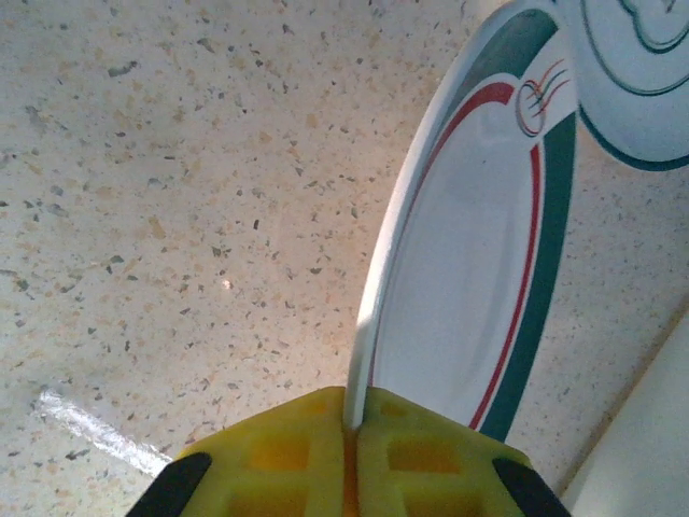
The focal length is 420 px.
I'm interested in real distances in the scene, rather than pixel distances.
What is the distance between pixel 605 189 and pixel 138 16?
0.727 feet

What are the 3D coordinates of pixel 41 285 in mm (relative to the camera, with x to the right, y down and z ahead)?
(-85, 8, 117)

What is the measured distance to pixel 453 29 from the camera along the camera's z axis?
0.508 feet

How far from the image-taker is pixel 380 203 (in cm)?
15.9

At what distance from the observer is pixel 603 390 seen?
0.265m

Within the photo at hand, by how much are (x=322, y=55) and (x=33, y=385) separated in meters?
0.134

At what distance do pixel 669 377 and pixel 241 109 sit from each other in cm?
29.4

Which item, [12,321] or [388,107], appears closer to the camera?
[12,321]

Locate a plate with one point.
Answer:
(474,291)

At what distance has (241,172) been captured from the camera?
0.134 meters

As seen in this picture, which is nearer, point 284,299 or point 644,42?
point 284,299

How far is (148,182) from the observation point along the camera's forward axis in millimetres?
123

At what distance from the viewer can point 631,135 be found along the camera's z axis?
0.213 m

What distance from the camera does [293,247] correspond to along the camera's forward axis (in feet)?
0.485

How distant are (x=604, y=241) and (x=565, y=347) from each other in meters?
0.062

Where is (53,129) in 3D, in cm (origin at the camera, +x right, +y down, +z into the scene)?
(-7.7, -3.4, 11.0)

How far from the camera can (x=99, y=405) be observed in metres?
0.131
